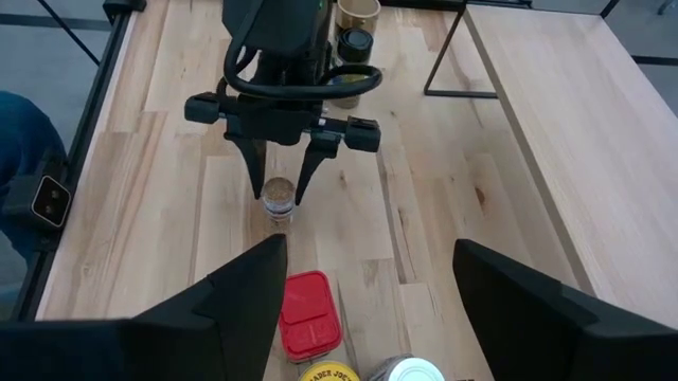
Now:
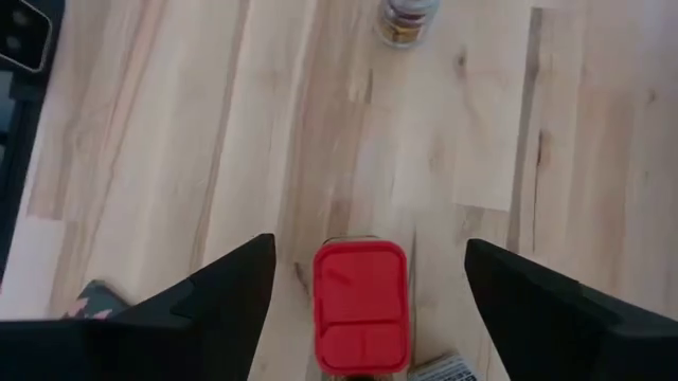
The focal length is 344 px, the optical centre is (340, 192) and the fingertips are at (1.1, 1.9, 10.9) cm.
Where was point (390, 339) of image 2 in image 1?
[327, 325]
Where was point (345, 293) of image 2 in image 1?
[296, 304]
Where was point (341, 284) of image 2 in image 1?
[293, 298]
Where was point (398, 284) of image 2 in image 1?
[326, 292]
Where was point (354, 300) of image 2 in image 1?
[302, 306]
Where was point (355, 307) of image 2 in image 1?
[303, 311]
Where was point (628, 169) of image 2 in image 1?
[454, 218]
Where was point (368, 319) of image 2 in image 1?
[312, 316]
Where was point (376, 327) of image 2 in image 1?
[317, 320]
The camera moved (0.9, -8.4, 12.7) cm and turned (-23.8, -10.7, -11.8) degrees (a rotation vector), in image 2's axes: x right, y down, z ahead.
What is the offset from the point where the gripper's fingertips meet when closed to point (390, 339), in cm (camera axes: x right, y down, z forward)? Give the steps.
In image 1: (327, 325)
Lens distortion: small
With the camera's turn undone = (327, 325) rotated by (23.8, 10.7, 11.8) degrees = (380, 178)
Parallax in y = 178 - 339 = -161 px
Pixels from centre = 178 - 192 = -14 px
Depth = (focal length * move down - pixels from centre * move ahead) / parallax = (344 * (-8.4) - (-14) * 12.7) / (-161) = (-2889.6 - (-177.8)) / (-161) = -2711.8 / (-161) = 16.8 cm
Right of the camera = (x - centre x) * depth / focal length = (390 - 340) * 16.8 / 344 = 2.4 cm
Down from the camera = (y - centre y) * depth / focal length = (339 - 192) * 16.8 / 344 = 7.2 cm
Offset = (right, down, depth) - fingertips = (2.4, 7.2, 16.8) - (1.1, 1.9, 10.9) = (1.3, 5.3, 5.9) cm
Between the fingers? no
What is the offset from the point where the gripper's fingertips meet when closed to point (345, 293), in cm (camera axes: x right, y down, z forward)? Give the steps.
In image 1: (296, 304)
Lens distortion: small
With the camera's turn undone = (296, 304) rotated by (23.8, 10.7, 11.8) degrees = (355, 153)
Parallax in y = 153 - 293 = -140 px
Pixels from centre = 153 - 192 = -39 px
Depth = (focal length * move down - pixels from centre * move ahead) / parallax = (344 * (-8.4) - (-39) * 12.7) / (-140) = (-2889.6 - (-495.3)) / (-140) = -2394.3 / (-140) = 17.1 cm
Right of the camera = (x - centre x) * depth / focal length = (345 - 340) * 17.1 / 344 = 0.2 cm
Down from the camera = (y - centre y) * depth / focal length = (293 - 192) * 17.1 / 344 = 5.0 cm
Offset = (right, down, depth) - fingertips = (0.2, 5.0, 17.1) - (1.1, 1.9, 10.9) = (-0.9, 3.1, 6.2) cm
Between the fingers? no
